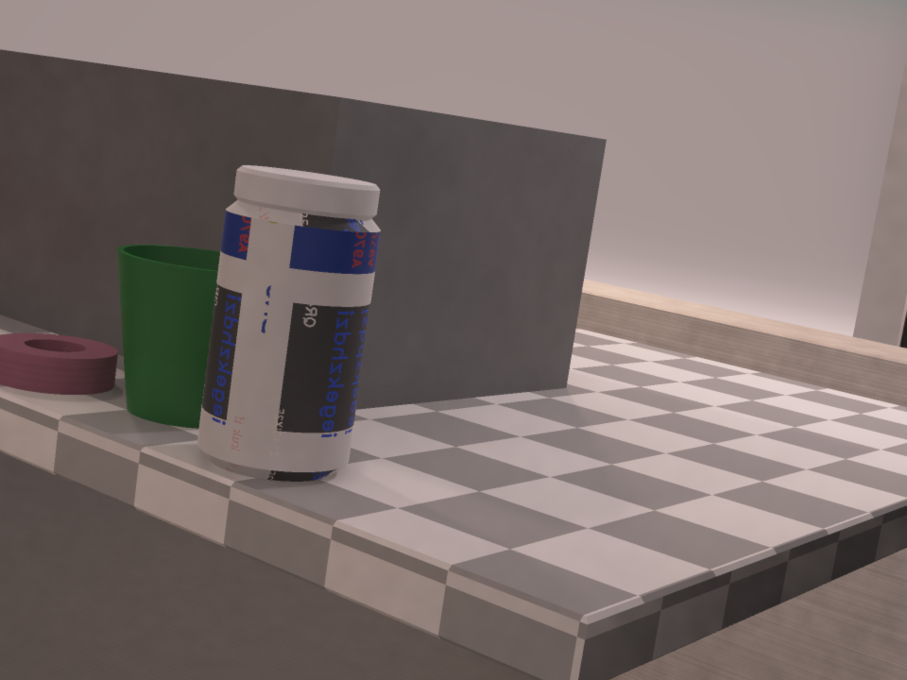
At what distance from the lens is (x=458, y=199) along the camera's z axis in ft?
2.670

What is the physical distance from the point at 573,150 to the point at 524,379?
151 millimetres

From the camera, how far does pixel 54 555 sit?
275.4cm

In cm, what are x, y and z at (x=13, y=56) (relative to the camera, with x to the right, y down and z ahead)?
(-28.2, -18.2, 89.3)

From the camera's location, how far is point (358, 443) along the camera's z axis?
2.304 feet

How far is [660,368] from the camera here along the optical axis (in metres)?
1.099

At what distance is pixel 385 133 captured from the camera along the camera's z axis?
0.752 meters

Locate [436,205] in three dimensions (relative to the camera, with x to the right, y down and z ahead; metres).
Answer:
(-0.010, -0.077, 0.799)

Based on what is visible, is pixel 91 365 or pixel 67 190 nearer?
pixel 91 365

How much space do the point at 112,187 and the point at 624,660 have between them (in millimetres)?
465

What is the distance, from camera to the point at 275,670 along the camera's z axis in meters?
2.359

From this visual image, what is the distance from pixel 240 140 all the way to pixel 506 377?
9.36 inches

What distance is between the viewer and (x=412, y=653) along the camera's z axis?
8.283 ft

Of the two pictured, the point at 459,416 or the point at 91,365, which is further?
the point at 459,416

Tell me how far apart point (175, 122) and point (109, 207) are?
7.6 cm

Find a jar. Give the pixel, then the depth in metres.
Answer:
(289, 324), 0.594 metres

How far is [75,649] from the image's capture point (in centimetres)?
232.3

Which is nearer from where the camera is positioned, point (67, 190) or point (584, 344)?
point (67, 190)
